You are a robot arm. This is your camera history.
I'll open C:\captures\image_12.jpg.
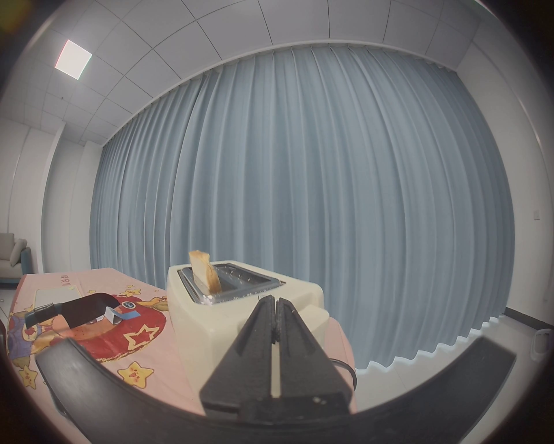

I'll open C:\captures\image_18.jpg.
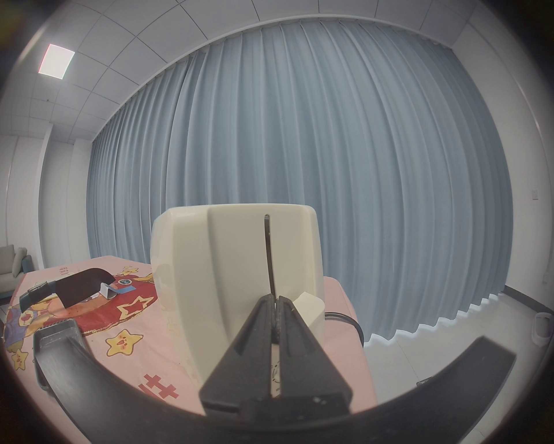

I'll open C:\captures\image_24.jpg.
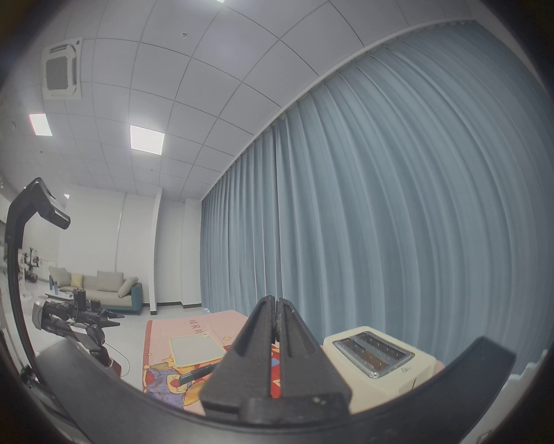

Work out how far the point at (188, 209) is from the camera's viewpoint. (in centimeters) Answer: ~375.7 centimeters
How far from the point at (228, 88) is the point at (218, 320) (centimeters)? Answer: ~218.5 centimeters
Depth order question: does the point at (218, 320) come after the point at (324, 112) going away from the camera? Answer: no
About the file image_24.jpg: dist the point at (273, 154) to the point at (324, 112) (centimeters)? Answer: ~72.5 centimeters
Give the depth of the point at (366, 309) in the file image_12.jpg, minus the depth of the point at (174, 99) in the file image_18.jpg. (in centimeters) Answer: -26.1 centimeters
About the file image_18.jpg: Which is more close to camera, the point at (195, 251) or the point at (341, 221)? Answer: the point at (195, 251)
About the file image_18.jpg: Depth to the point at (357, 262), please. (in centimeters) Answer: ~79.4 centimeters
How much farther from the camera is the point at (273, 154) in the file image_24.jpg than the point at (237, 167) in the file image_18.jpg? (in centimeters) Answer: 81.6 centimeters
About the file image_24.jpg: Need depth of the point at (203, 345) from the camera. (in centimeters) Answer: ~47.0 centimeters
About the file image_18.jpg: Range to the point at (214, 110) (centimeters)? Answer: ~89.7 centimeters
